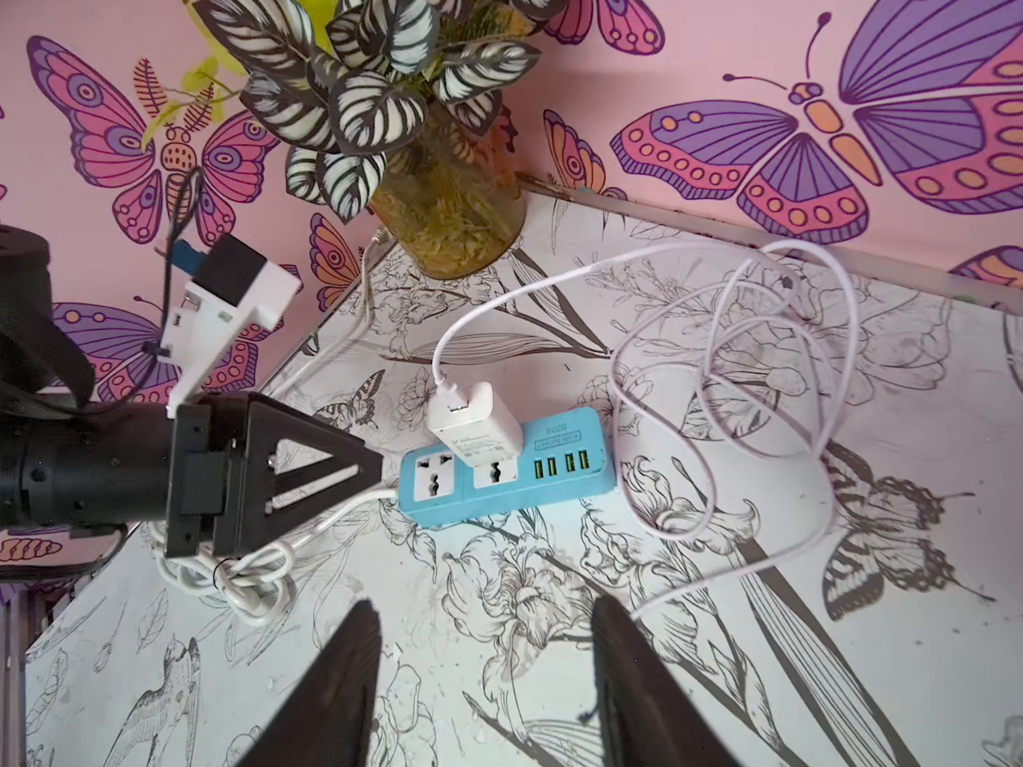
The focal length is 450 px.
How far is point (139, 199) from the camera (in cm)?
45.9
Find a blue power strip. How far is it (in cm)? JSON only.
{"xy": [563, 468], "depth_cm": 30.2}
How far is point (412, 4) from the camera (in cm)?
26.0
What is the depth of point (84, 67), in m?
0.399
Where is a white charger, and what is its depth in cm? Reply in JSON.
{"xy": [474, 423], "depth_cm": 28.0}
